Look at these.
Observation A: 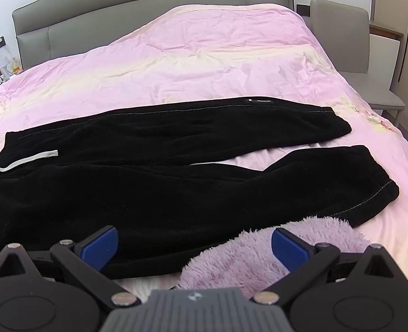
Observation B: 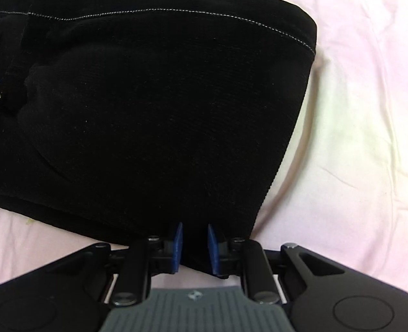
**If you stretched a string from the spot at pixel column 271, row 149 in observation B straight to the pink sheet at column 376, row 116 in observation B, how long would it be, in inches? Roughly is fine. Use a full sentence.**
A straight line from the spot at pixel column 271, row 149 in observation B to the pink sheet at column 376, row 116 in observation B would be 4 inches long.

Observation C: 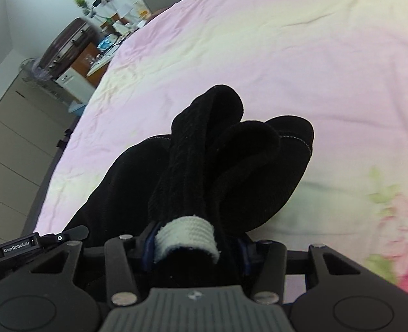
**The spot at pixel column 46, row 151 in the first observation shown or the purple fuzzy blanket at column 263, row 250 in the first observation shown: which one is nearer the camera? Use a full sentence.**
Looking at the spot at pixel column 46, row 151 in the first observation shown and the purple fuzzy blanket at column 263, row 250 in the first observation shown, what sits nearer the lens is the purple fuzzy blanket at column 263, row 250 in the first observation shown.

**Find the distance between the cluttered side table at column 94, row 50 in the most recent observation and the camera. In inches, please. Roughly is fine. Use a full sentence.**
The z-distance from the camera to the cluttered side table at column 94, row 50 in the most recent observation is 63 inches.

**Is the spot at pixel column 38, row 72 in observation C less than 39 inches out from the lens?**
no

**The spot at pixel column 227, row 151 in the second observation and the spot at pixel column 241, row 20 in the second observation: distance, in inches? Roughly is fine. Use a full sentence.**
The spot at pixel column 227, row 151 in the second observation and the spot at pixel column 241, row 20 in the second observation sit about 3 inches from each other.

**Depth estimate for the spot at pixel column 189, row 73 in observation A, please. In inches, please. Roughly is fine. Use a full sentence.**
Seen from the camera, the spot at pixel column 189, row 73 in observation A lies at a depth of 29 inches.

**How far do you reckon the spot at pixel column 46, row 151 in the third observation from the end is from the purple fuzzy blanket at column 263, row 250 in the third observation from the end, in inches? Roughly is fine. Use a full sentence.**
From the spot at pixel column 46, row 151 in the third observation from the end to the purple fuzzy blanket at column 263, row 250 in the third observation from the end it is 21 inches.

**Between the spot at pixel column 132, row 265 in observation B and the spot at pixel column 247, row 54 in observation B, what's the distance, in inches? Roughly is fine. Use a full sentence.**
The spot at pixel column 132, row 265 in observation B and the spot at pixel column 247, row 54 in observation B sit about 5 inches from each other.

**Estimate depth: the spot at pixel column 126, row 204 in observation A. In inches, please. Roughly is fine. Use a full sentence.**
The estimated depth of the spot at pixel column 126, row 204 in observation A from the camera is 14 inches.

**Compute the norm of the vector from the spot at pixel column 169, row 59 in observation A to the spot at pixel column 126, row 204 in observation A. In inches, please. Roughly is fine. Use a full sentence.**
The Euclidean distance from the spot at pixel column 169, row 59 in observation A to the spot at pixel column 126, row 204 in observation A measures 27 inches.

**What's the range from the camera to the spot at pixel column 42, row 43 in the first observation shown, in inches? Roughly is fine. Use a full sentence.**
In camera coordinates, the spot at pixel column 42, row 43 in the first observation shown has a depth of 46 inches.

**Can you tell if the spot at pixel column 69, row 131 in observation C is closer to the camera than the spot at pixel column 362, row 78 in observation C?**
no

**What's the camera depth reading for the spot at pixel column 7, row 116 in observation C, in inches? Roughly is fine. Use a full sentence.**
In camera coordinates, the spot at pixel column 7, row 116 in observation C has a depth of 81 inches.

